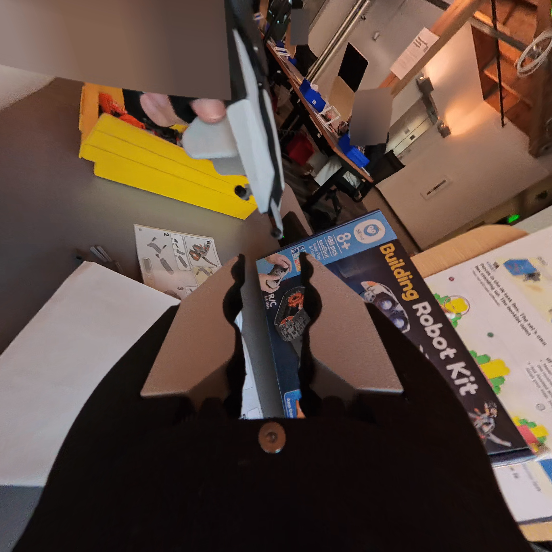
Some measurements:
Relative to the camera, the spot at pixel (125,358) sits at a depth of 7.2 cm.
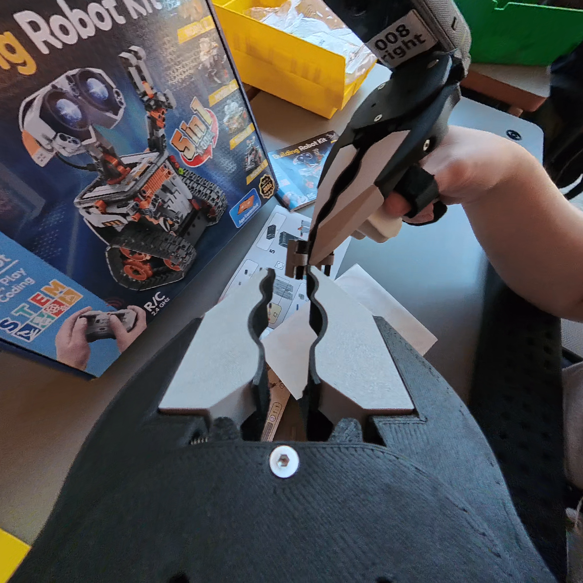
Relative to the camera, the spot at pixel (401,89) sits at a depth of 17.2 cm.
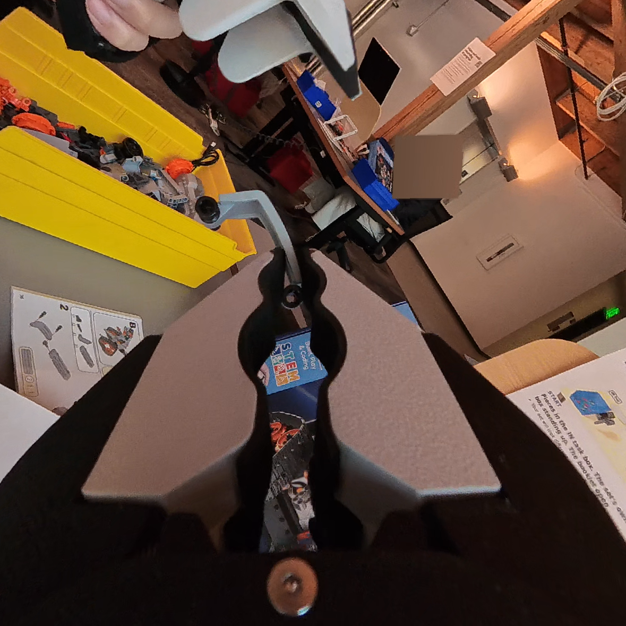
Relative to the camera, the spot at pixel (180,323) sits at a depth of 9.8 cm.
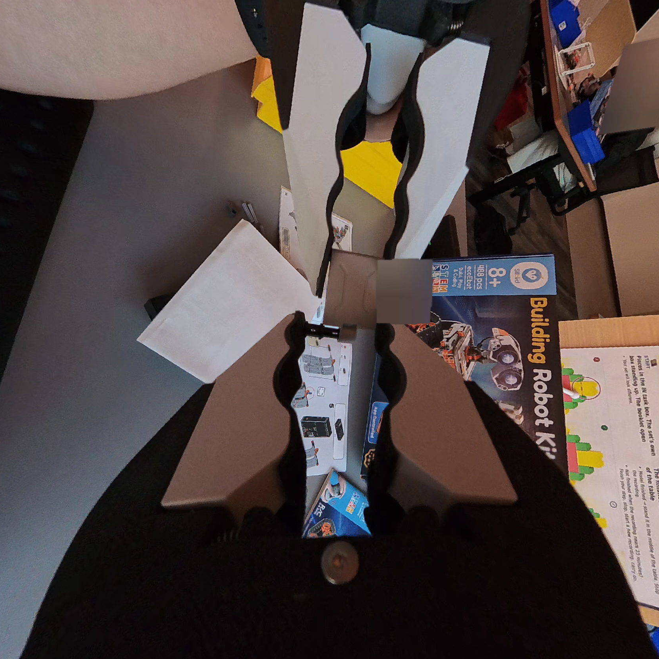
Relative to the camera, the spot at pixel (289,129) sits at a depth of 12.3 cm.
